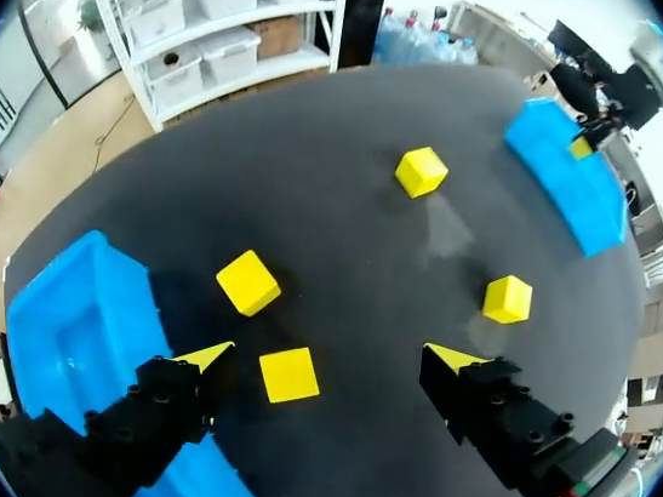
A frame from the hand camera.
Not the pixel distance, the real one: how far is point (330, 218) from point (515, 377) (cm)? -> 17.1 centimeters
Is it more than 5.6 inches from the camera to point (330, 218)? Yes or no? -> yes
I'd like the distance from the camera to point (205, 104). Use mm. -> 1128 millimeters
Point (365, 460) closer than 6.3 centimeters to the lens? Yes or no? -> no
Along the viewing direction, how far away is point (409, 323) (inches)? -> 7.1 inches
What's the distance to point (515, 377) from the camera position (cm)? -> 6.3 centimeters
